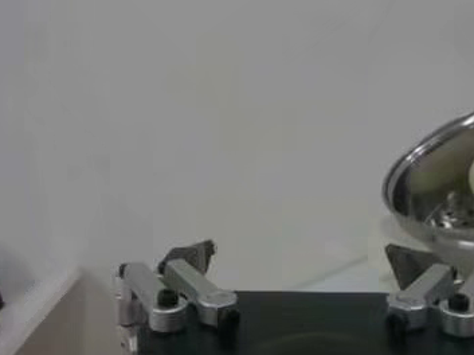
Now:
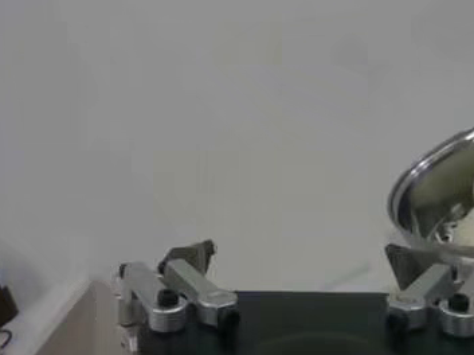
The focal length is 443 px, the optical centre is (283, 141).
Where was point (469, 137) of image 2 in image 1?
[466, 123]
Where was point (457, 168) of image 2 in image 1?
[453, 155]
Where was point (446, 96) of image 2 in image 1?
[441, 84]
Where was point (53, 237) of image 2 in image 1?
[39, 228]
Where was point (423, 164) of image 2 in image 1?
[419, 150]
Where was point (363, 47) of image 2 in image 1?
[357, 34]
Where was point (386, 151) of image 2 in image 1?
[380, 140]
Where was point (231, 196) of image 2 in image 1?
[222, 186]
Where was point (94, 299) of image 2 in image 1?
[83, 291]
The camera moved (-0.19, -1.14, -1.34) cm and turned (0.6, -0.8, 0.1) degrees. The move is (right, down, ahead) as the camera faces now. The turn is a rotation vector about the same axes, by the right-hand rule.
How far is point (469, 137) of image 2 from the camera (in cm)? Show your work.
Match in image 1: (466, 123)
Lens distortion: small
Without the rotation = (466, 123) rotated by (-0.6, 0.8, -0.1) degrees = (473, 127)
Disparity in y = 127 - 137 = -10 px
Pixels from centre = 127 - 141 = -14 px
Depth = (focal length * move down - pixels from centre * move ahead) / disparity = (443 * (-1.14) - (-14) * (-1.34)) / (-10) = (-505.02 - 18.76) / (-10) = -523.78 / (-10) = 52.4 cm
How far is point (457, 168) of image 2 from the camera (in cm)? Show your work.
Match in image 1: (453, 155)
Lens distortion: small
Without the rotation = (453, 155) rotated by (-0.6, 0.8, -0.1) degrees = (460, 159)
Disparity in y = 159 - 168 = -9 px, too small to triangulate
Estimated depth: about 51.4 cm
